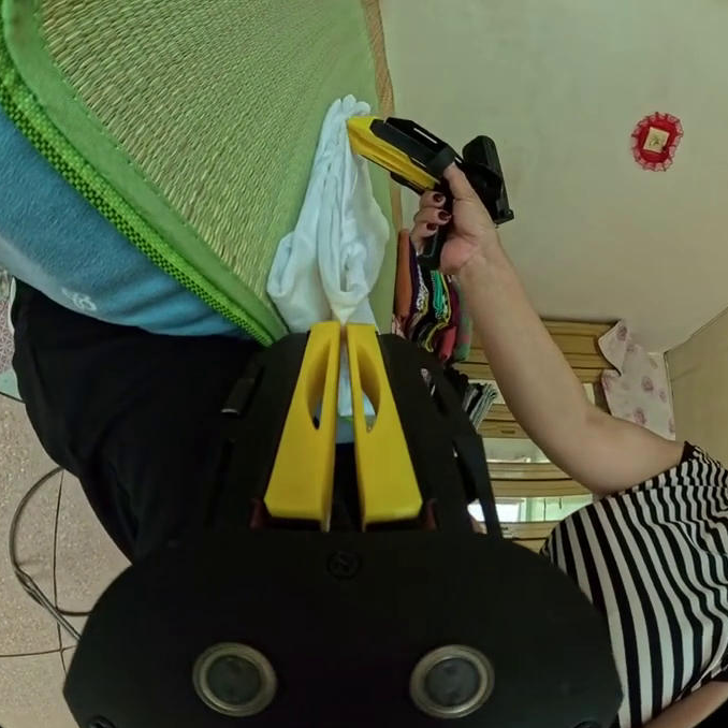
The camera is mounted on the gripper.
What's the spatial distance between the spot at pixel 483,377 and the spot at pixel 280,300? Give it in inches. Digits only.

101.0

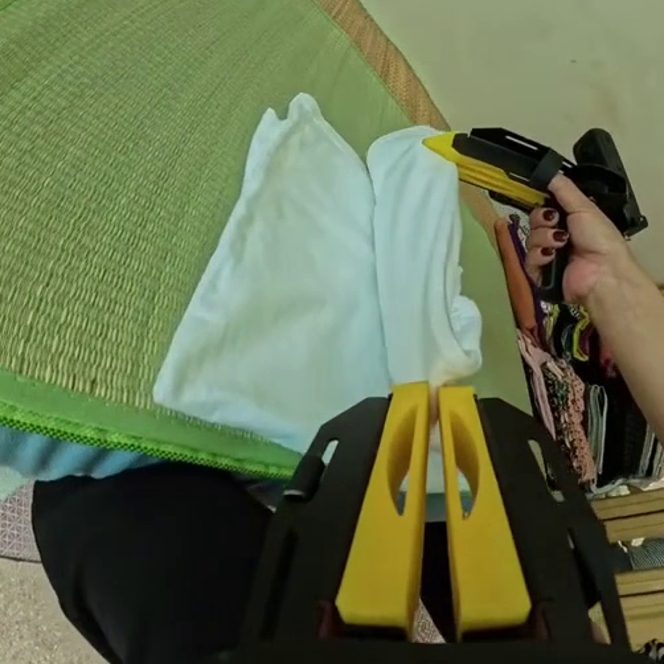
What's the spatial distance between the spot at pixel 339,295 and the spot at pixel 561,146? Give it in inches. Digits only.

58.6

